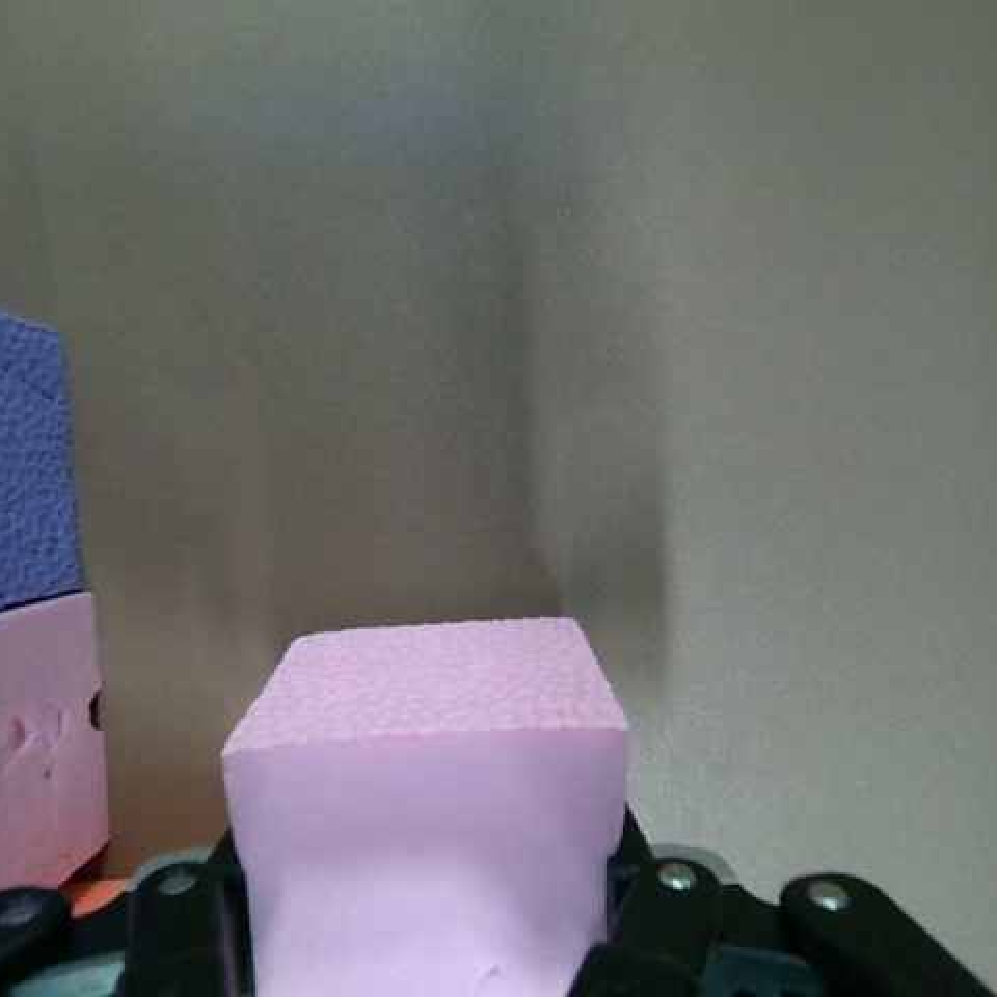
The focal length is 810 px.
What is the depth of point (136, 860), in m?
0.19
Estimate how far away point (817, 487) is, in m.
0.19
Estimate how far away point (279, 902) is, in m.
0.12
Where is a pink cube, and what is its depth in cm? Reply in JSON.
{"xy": [422, 777], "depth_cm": 11.5}
